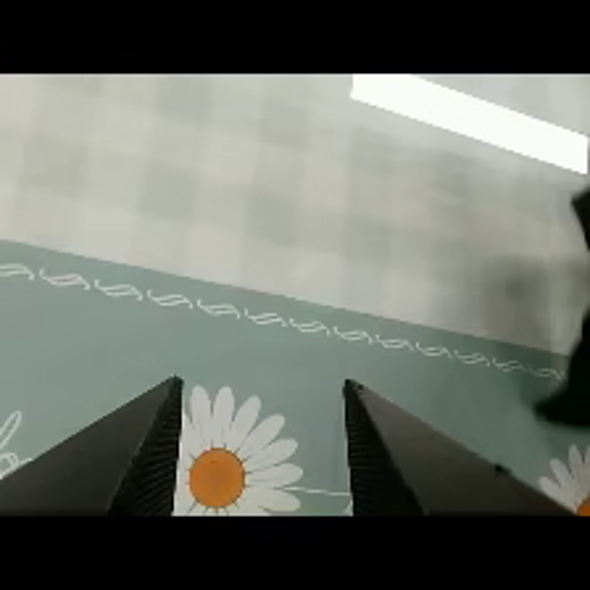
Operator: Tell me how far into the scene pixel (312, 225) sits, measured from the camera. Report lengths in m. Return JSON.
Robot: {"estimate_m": 0.482}
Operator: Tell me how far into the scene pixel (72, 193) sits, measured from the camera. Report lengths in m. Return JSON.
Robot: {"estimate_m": 0.427}
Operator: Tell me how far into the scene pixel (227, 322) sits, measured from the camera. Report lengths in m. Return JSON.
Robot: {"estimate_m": 0.442}
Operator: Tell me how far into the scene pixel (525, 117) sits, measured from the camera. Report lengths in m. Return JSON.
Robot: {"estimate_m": 0.580}
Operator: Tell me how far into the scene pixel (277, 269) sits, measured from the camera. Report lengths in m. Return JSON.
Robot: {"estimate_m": 0.464}
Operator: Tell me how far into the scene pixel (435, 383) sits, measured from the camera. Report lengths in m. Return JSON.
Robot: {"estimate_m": 0.486}
